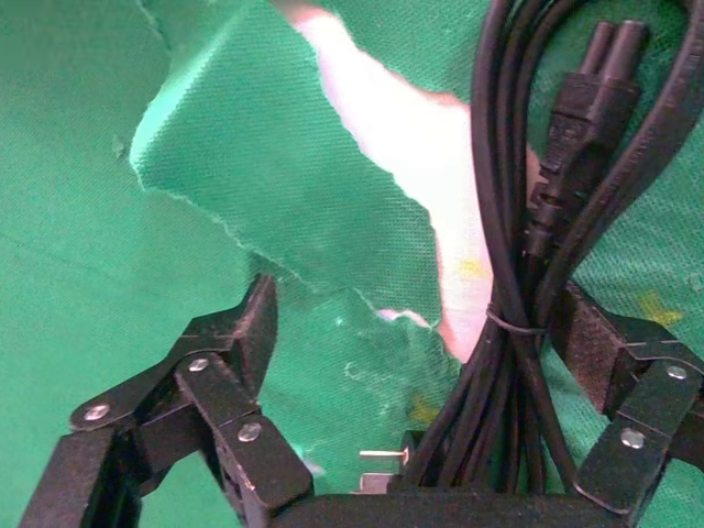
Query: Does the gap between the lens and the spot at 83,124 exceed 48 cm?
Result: no
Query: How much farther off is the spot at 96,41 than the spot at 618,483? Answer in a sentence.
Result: From the viewpoint, the spot at 96,41 is farther than the spot at 618,483 by approximately 12.6 cm.
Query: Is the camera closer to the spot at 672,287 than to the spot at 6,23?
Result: yes
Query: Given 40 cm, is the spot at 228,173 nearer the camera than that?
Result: yes
